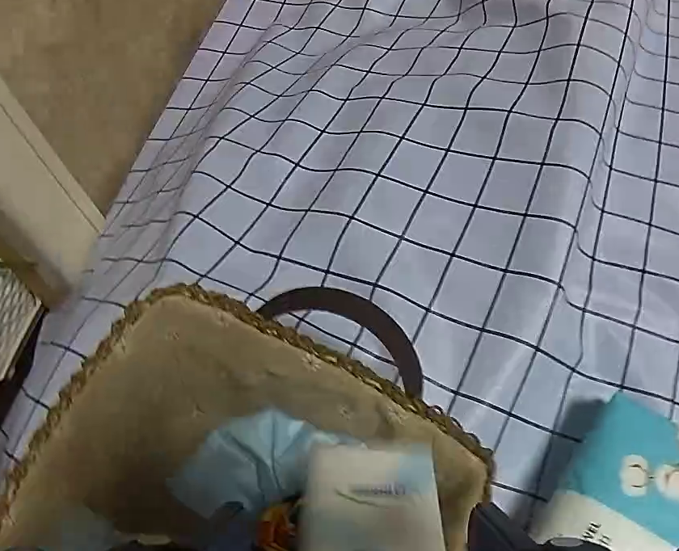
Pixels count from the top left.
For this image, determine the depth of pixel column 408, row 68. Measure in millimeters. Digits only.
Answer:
464
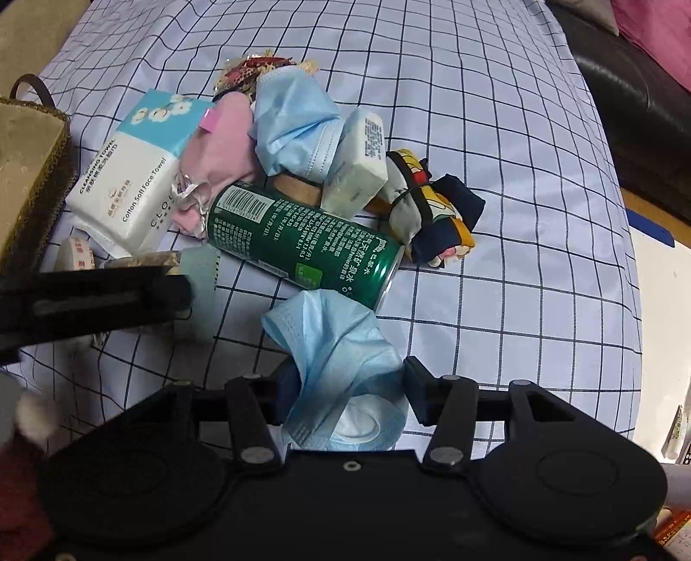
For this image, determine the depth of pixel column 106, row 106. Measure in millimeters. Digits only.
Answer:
225
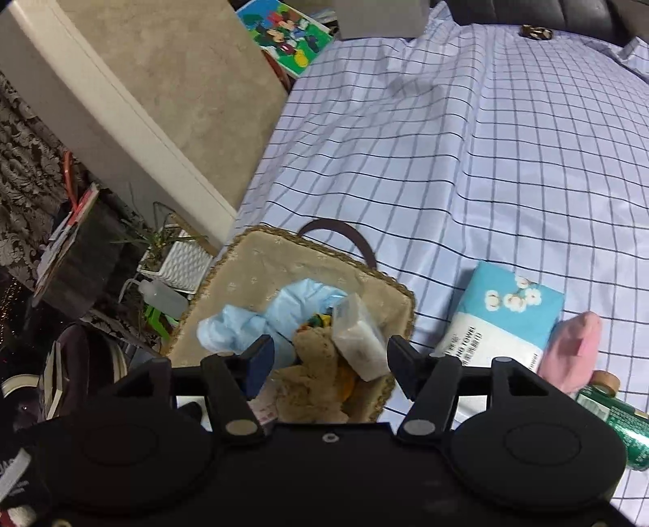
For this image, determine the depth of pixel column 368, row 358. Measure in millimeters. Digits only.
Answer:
219
